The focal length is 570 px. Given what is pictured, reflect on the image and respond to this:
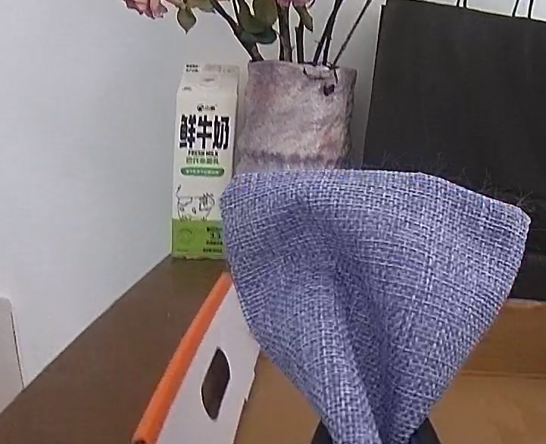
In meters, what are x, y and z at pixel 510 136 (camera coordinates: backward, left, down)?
(-0.571, -0.252, -0.098)

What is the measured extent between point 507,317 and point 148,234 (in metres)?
0.542

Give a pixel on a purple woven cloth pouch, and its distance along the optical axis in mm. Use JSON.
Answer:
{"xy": [375, 304], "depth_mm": 141}

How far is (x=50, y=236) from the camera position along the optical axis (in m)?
0.859

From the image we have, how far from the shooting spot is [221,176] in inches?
26.48

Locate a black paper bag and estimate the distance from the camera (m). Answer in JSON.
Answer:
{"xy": [485, 138], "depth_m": 0.579}

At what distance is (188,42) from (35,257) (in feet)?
1.384

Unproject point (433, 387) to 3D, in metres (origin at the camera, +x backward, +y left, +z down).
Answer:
(-0.133, -0.040, 0.041)

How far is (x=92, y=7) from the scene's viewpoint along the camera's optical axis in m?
0.754

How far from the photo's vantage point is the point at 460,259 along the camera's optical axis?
0.145 m

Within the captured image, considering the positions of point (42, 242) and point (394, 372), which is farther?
point (42, 242)

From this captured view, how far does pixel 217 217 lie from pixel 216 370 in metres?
0.341

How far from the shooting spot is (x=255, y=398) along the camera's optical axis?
397 millimetres

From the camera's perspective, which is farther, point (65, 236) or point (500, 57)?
point (65, 236)

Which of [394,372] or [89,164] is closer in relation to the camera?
[394,372]

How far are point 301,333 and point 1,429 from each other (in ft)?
1.011

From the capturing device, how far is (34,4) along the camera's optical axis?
2.533 ft

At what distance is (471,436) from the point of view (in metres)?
0.360

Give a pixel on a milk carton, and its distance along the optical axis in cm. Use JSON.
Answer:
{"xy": [204, 164], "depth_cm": 66.9}

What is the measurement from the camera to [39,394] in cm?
39.2
